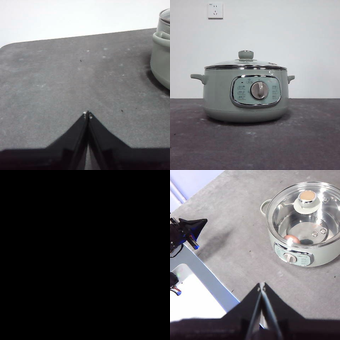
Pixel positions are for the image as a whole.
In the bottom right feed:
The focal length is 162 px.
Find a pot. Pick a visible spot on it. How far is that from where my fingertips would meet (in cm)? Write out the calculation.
Where the fingertips would meet: pixel (261, 286), depth ≈ 13.4 cm
Pot: pixel (324, 258), depth ≈ 45.1 cm
Forward = object depth - fingertip depth = 45.1 - 13.4 = 31.7 cm
Right of the fingertips ≈ 17.2 cm
Down from the fingertips ≈ -1.9 cm
Straight-line distance = sqrt(forward^2 + right^2 + down^2) = sqrt(31.7^2 + 17.2^2 + (-1.9)^2) = 36.1 cm
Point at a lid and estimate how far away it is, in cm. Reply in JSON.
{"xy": [327, 210], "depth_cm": 51.5}
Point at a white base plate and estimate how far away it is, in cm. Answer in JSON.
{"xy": [187, 303], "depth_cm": 55.3}
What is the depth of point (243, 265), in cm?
58.2
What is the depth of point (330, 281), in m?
0.492
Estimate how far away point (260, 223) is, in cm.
66.0
